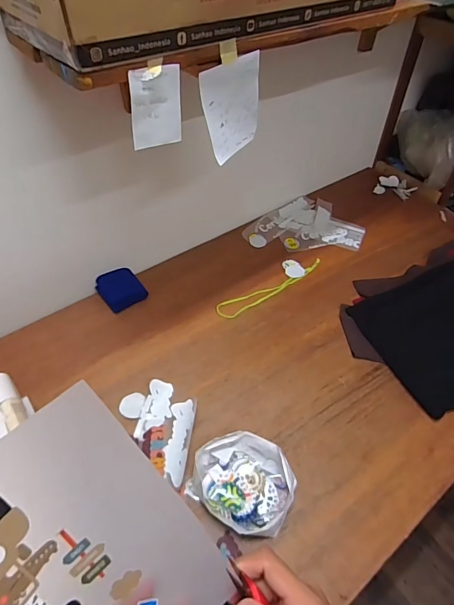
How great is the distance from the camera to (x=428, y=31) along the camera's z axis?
1.25 meters

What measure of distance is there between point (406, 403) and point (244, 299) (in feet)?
1.59

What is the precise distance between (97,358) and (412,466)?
0.76 meters

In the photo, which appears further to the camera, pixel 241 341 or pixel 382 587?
pixel 382 587

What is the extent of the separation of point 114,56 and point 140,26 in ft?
0.16

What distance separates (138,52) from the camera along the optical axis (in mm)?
486

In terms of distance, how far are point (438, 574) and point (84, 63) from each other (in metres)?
1.77

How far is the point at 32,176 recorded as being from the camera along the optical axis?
2.922 feet

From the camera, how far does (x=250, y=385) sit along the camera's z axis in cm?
92.9

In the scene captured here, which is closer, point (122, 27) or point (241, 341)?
point (122, 27)

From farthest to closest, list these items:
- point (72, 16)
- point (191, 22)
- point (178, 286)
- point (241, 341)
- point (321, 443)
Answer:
point (178, 286)
point (241, 341)
point (321, 443)
point (191, 22)
point (72, 16)

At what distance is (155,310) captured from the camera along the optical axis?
1.08 meters

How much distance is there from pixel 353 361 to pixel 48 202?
2.787 feet

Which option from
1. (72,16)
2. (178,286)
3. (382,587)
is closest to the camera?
(72,16)

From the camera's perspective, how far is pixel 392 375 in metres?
0.95

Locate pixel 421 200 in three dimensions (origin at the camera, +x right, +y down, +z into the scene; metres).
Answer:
(0.730, -0.386, 1.445)

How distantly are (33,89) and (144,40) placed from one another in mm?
446

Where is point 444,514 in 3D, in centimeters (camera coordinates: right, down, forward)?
(82.9, 80.6, 150.2)

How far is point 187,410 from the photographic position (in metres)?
0.89

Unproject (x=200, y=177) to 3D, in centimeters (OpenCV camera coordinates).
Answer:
(-7.8, -36.7, 113.2)

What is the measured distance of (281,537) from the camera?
0.72m

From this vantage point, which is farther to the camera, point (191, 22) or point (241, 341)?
point (241, 341)

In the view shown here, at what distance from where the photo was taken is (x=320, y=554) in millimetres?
724
